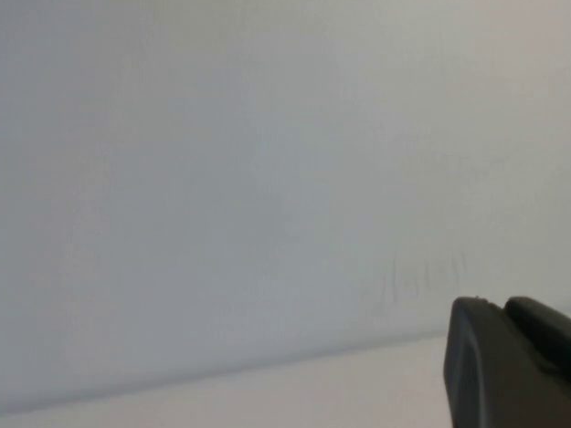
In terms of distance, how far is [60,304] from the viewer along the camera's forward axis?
817mm

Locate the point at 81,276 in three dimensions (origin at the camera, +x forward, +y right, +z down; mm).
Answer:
(804, -296, 91)

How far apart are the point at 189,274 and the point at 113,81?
289mm

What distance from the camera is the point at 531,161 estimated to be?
0.808 metres

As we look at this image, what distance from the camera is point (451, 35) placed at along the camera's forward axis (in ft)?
2.417

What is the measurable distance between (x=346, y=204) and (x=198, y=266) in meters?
0.236

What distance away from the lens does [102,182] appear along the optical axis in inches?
30.07

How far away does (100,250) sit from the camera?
0.794 meters

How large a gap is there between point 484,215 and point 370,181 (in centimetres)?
18.5

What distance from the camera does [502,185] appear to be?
812 mm

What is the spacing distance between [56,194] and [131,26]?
250mm

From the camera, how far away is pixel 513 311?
103 millimetres

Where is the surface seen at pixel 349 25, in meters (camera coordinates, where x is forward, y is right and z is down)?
(0.723, 0.083, -0.245)

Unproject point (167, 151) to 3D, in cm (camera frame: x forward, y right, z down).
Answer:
(75.6, -16.1, -8.5)

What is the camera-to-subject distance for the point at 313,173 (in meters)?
0.776

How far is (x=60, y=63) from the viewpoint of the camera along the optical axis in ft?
2.331

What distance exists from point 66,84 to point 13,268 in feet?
0.908

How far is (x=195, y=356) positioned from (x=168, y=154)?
0.324m
